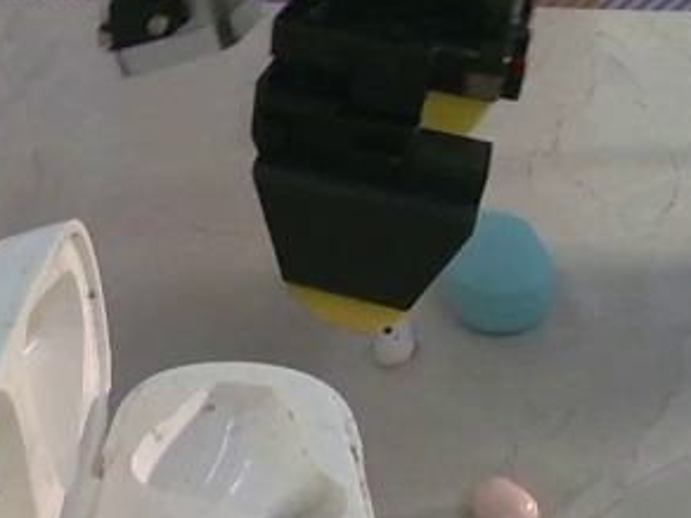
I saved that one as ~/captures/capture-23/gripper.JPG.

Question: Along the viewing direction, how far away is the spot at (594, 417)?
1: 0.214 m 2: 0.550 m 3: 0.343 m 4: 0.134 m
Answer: 3

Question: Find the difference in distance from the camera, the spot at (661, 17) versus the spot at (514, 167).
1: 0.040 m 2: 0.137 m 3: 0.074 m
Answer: 2

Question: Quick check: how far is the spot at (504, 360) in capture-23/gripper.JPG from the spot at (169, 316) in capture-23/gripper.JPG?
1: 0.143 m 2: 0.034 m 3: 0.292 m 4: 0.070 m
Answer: 1

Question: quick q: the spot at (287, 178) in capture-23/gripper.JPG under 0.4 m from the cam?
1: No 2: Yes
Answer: 2

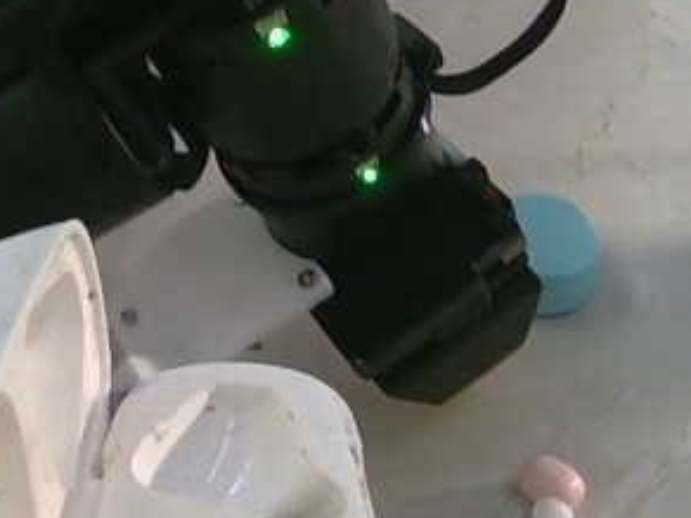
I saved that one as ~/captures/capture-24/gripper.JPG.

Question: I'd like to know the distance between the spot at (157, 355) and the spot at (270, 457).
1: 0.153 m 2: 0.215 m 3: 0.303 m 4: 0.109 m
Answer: 2

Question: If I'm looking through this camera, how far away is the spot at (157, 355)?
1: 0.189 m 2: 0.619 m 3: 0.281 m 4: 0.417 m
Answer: 3

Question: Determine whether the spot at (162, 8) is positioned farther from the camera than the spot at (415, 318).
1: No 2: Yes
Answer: 1

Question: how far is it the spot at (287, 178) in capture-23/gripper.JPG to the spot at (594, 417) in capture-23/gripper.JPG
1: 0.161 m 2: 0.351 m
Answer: 1

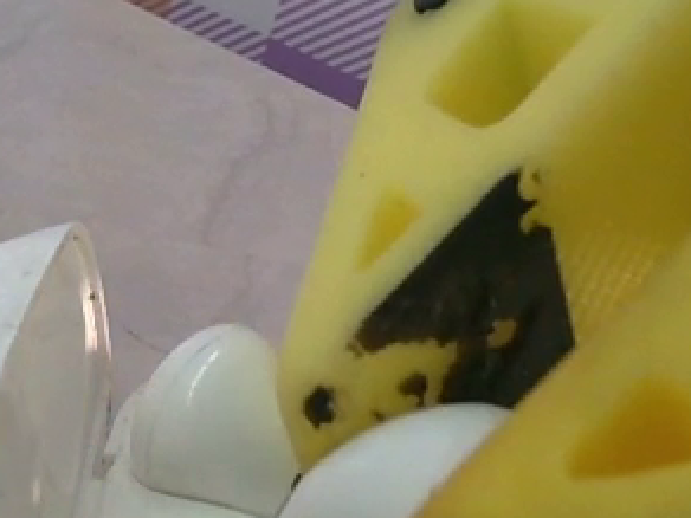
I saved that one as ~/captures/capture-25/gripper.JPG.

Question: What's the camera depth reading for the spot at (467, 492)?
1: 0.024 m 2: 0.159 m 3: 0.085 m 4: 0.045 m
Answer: 4

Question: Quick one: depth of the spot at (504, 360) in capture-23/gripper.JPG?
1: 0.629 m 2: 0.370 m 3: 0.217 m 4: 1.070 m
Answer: 2

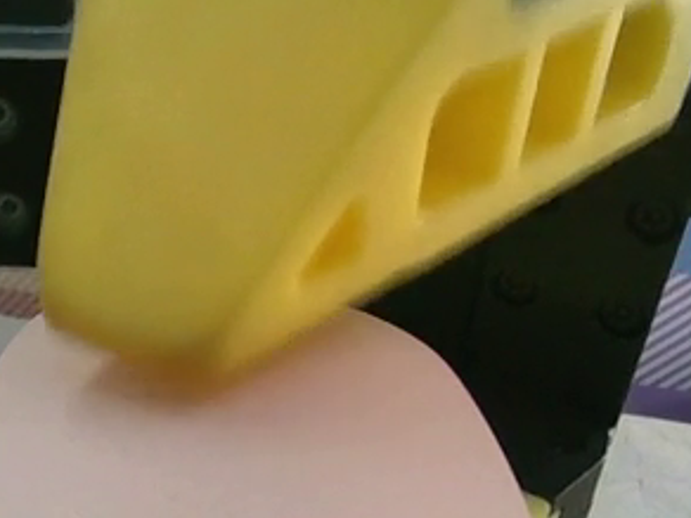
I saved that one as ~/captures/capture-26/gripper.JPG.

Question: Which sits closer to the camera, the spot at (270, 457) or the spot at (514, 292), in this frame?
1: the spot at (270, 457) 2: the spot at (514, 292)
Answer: 1

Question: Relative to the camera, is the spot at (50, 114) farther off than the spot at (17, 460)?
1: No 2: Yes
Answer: 2

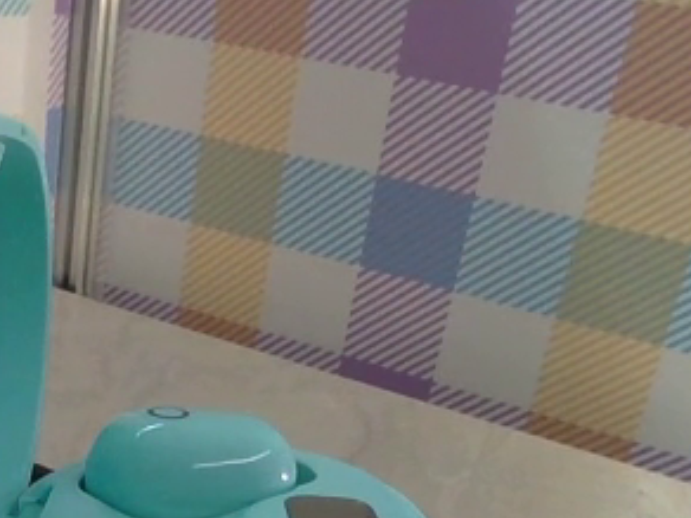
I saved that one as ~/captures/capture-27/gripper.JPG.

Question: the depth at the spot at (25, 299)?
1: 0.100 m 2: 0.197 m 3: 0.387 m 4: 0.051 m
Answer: 1

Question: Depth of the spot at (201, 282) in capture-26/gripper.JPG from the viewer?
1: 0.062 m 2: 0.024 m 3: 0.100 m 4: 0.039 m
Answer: 1

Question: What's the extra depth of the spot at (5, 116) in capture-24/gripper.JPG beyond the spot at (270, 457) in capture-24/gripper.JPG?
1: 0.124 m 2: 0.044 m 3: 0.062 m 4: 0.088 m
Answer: 1

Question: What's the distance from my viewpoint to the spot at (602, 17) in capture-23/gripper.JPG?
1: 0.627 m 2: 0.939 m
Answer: 1

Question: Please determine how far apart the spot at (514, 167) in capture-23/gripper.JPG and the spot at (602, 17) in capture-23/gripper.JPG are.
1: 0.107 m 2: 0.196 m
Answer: 2

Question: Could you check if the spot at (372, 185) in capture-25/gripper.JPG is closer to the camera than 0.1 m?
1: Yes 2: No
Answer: 1

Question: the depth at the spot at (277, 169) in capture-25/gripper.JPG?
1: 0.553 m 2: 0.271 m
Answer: 1

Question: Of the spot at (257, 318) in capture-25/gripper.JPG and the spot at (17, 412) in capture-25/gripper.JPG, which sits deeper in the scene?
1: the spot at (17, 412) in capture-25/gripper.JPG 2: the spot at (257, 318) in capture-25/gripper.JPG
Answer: 2

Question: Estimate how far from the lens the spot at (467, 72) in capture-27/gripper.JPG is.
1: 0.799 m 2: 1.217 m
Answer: 1

